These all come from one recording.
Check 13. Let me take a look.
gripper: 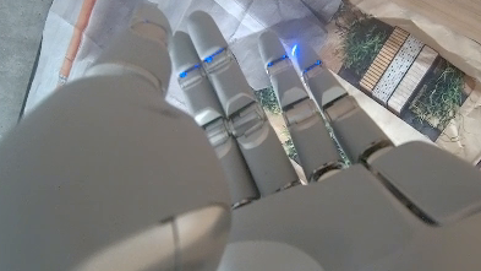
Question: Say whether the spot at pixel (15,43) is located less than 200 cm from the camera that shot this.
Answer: yes

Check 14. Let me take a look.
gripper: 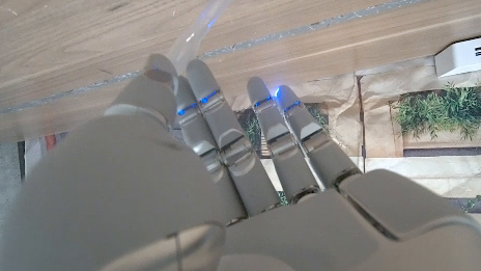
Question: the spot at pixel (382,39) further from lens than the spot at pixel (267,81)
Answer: no

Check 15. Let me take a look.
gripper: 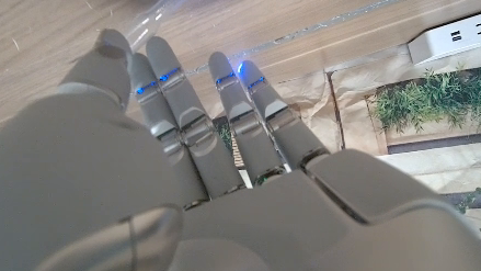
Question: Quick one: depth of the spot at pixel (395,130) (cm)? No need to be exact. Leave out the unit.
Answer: 49

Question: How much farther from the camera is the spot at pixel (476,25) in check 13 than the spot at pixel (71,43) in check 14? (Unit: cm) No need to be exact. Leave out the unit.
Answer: 7

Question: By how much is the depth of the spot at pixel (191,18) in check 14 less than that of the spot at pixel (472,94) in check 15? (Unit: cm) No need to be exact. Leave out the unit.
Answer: 23

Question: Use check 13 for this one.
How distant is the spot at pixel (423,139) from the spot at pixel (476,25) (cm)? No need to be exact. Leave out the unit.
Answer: 18

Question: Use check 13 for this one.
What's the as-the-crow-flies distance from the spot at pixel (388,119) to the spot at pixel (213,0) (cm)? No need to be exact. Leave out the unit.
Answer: 45

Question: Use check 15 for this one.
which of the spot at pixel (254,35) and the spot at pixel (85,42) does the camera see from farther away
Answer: spot at pixel (254,35)

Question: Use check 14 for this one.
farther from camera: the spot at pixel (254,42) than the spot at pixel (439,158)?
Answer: no

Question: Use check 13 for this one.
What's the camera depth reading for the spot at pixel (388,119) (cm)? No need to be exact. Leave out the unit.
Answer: 47

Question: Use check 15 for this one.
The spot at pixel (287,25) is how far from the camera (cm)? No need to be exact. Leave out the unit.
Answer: 26

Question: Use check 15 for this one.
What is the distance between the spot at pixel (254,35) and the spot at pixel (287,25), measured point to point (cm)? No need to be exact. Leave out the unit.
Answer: 4

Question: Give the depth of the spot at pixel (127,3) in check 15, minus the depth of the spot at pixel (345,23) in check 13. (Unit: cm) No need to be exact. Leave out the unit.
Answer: -33

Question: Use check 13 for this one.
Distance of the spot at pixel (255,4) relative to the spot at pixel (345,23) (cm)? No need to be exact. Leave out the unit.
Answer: 21

